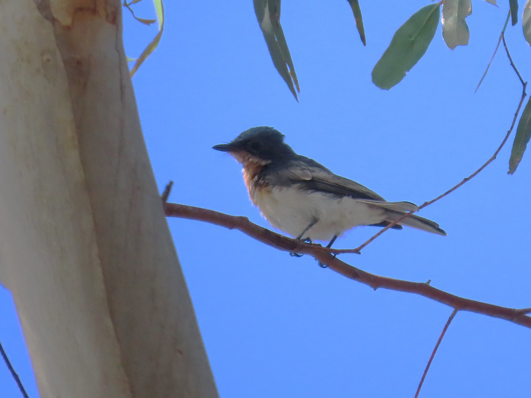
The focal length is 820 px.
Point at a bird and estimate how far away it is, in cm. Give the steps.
Position in the image: (311, 191)
Endpoints: (214, 148), (445, 234)
Apparent size = √((445 − 214)² + (234 − 148)²) = 246 px
Real size ≈ 14.5 cm
Distance = focal length × real size ÷ apparent size = 820 × 14.5 ÷ 246 = 48.3 cm
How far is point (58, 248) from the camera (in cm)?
25.3
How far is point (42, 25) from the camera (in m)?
0.257
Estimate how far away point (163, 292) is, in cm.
25.8
